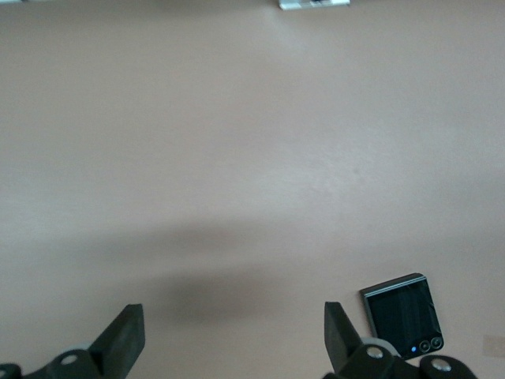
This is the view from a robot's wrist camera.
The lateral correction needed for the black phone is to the right.
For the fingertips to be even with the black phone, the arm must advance 6.7 inches.
